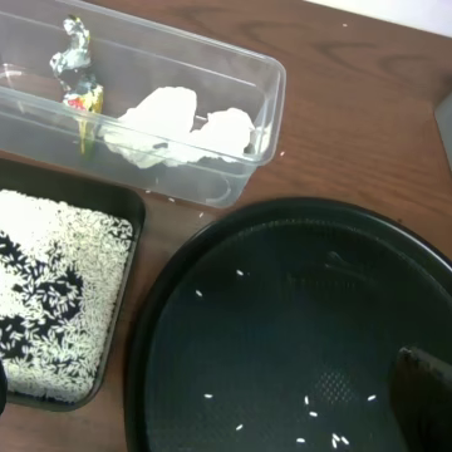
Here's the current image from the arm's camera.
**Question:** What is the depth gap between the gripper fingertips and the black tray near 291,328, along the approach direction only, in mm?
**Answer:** 221mm

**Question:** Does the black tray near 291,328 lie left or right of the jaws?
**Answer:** right

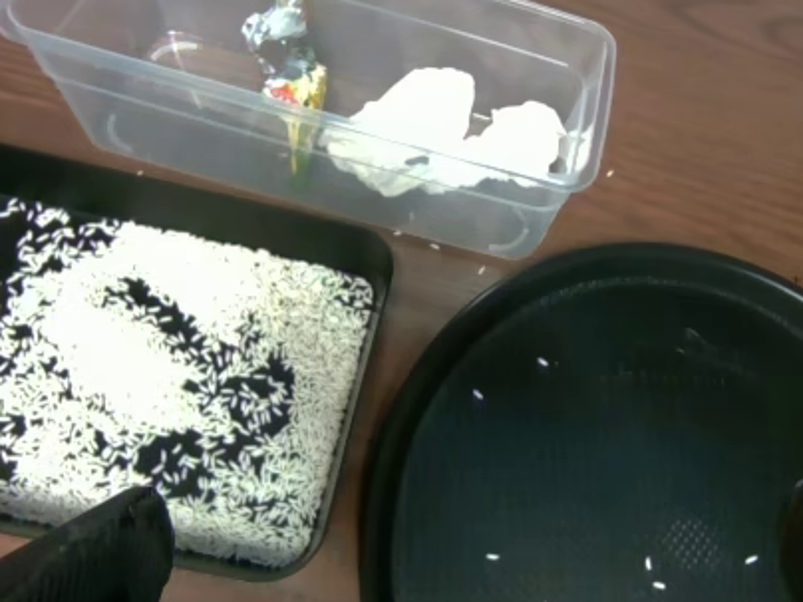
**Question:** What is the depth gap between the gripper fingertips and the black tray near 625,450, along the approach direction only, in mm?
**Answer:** 221mm

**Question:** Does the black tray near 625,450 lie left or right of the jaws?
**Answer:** right

